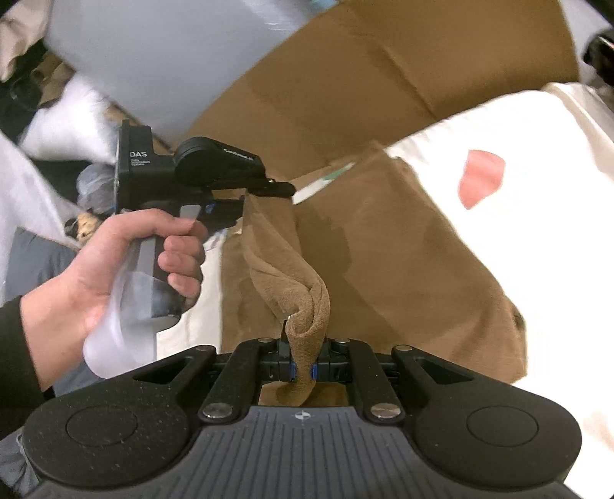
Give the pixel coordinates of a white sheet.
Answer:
[537, 238]

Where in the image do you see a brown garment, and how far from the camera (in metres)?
(403, 246), 0.247 metres

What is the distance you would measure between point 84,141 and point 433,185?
78.7 centimetres

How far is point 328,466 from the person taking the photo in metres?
0.041

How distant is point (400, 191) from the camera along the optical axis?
273 millimetres

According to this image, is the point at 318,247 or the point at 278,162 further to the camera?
the point at 278,162

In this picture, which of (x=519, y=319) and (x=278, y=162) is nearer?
(x=519, y=319)

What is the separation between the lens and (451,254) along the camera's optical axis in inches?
8.03

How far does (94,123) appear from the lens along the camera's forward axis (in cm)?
52.2

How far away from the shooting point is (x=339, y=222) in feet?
1.074

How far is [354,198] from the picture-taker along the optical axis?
32.8 cm

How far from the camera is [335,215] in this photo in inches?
13.32

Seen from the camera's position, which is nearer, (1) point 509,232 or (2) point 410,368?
(2) point 410,368

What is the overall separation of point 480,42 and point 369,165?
216 millimetres

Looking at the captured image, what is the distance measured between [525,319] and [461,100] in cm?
27.8

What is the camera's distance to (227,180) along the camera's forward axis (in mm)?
256

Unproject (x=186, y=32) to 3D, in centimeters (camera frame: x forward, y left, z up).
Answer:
(35.7, 20.8, 39.9)

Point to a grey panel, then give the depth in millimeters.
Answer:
[165, 58], 408 millimeters

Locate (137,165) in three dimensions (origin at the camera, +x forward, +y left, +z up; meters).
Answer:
(0.198, 0.136, 0.076)

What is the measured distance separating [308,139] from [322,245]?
0.232 metres
